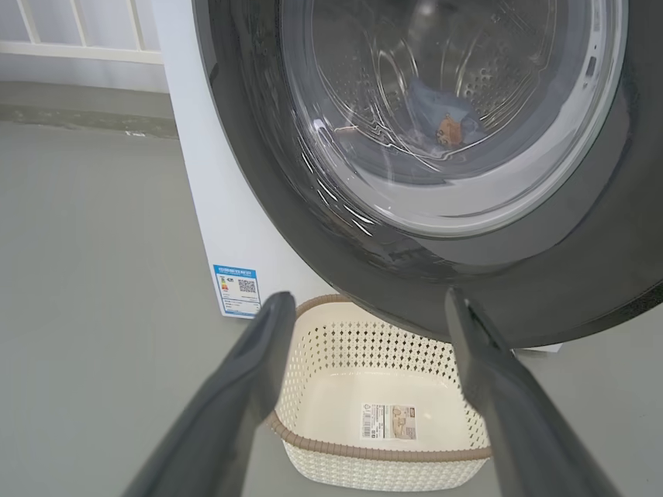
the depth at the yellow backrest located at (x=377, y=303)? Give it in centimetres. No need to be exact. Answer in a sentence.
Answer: I don't see the yellow backrest anywhere in the frame.
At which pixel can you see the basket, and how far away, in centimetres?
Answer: (x=383, y=451), 35 cm
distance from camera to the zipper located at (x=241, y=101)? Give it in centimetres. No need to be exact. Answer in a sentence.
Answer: I don't see any zipper in this image.
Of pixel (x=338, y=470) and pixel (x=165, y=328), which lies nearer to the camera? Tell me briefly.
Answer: Going with pixel (x=338, y=470).
